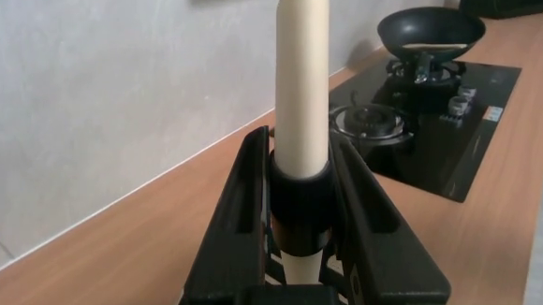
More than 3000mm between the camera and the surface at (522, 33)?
nope
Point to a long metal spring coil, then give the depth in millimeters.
not in frame
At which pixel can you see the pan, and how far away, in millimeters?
(432, 26), 963mm
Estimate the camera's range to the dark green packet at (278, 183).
dark green packet not found
